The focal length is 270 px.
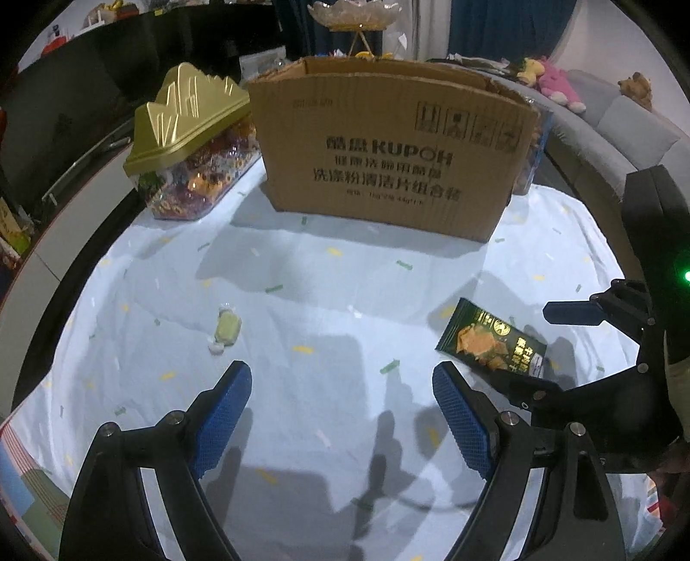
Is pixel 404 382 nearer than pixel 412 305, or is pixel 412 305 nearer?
pixel 404 382

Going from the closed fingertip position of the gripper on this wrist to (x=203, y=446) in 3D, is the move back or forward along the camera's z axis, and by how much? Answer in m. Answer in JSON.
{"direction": "back", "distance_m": 0.067}

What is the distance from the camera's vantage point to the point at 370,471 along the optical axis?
138mm

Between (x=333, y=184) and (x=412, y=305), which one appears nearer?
(x=412, y=305)

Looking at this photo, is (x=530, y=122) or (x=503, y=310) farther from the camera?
(x=503, y=310)

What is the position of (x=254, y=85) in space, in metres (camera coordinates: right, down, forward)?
(-0.070, -0.167, 0.156)

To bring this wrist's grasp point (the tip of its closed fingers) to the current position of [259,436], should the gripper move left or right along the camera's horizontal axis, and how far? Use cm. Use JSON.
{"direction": "left", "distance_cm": 5.4}

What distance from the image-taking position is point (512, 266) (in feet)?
0.739

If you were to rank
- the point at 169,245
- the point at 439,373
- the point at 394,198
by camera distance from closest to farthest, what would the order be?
the point at 439,373
the point at 394,198
the point at 169,245

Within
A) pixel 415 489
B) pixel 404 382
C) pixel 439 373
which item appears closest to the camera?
pixel 439 373

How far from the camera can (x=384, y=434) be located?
0.497 ft

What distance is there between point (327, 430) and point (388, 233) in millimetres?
184

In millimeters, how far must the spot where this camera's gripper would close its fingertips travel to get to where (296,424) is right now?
65

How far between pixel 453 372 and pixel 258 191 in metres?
0.303

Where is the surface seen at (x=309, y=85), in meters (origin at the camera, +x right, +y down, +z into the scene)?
(-0.024, -0.154, 0.152)

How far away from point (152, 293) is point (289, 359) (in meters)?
0.168

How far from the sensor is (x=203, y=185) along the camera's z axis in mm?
269

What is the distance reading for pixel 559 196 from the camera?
297 mm

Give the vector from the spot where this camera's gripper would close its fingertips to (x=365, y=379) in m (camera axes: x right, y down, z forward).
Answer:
(0.016, 0.024, 0.043)

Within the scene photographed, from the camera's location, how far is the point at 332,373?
177mm

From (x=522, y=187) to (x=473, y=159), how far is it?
0.639 feet

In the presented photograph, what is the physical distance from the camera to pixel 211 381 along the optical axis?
0.174 metres

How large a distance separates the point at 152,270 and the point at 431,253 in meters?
0.295

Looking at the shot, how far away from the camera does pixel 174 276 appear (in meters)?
0.234

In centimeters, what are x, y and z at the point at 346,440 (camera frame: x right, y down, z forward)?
(0.2, 9.3, 15.0)

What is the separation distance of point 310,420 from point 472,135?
23.2cm

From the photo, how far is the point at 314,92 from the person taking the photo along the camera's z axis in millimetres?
157
